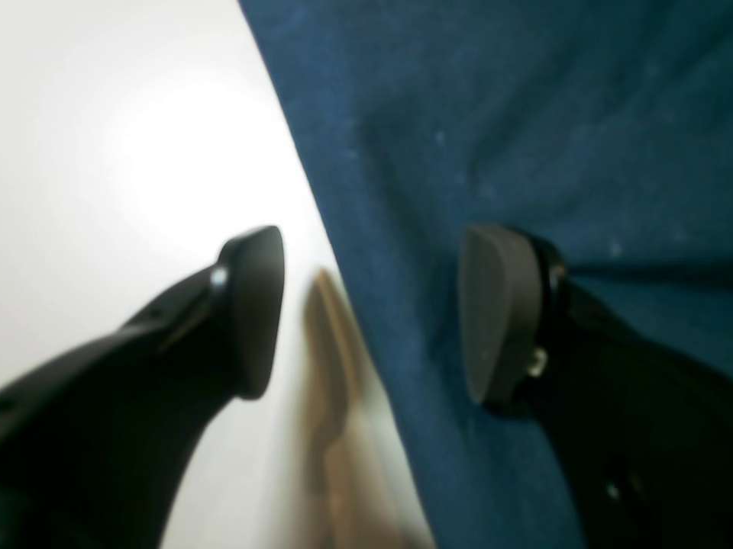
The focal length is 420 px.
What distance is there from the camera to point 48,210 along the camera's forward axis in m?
0.143

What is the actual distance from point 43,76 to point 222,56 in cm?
6.8

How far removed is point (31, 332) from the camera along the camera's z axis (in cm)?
13.8

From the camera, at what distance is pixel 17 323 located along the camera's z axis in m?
0.139

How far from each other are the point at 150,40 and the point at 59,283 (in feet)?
0.292

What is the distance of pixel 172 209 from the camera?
0.137 m

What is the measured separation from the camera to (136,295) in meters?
0.134

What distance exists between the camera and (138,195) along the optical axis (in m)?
0.139

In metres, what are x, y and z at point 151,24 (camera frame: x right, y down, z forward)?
(-0.075, -0.088, 0.147)

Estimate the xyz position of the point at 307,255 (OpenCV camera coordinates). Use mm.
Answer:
(-18, -6, 131)

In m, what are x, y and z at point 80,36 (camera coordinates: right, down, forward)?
(-0.103, -0.086, 0.152)

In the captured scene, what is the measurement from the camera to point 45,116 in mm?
149

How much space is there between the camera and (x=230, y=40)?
0.480 feet

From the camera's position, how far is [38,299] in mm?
139

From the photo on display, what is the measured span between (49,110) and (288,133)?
8.9 centimetres

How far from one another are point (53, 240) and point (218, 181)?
0.059 meters

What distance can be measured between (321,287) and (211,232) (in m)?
0.041

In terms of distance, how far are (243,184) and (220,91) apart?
34 millimetres
